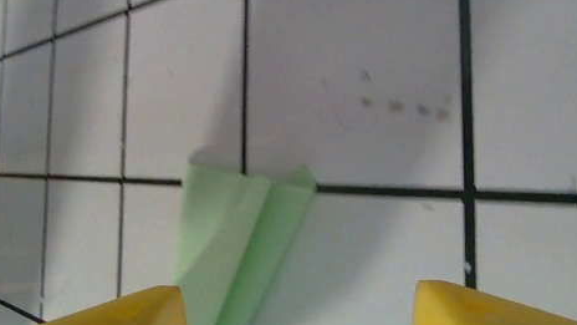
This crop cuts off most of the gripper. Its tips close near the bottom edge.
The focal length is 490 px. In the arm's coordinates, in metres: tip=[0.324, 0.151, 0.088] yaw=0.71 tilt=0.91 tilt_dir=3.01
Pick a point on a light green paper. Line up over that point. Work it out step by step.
Light green paper: at (240, 219)
Going straight down, the gripper lands at: (461, 268)
Offset right in the picture ≈ -0.098 m
Offset up in the picture ≈ 0.016 m
Picture right, in the arm's axes = (cos(yaw), sin(yaw)) = (cos(0.71), sin(0.71)) = (0.758, 0.652)
Picture up, in the arm's axes = (-sin(yaw), cos(yaw)) = (-0.652, 0.758)
Move = offset right * picture right + offset up * picture up = -0.098 * (0.758, 0.652) + 0.016 * (-0.652, 0.758) = (-0.085, -0.052) m
Target = tip + move = (0.324, 0.151) + (-0.085, -0.052) = (0.239, 0.099) m
Distance to move = sqrt((-0.085)^2 + (-0.052)^2) = 0.100 m
Already lined up (within 0.02 m)? 0.100 >= 0.02, so no
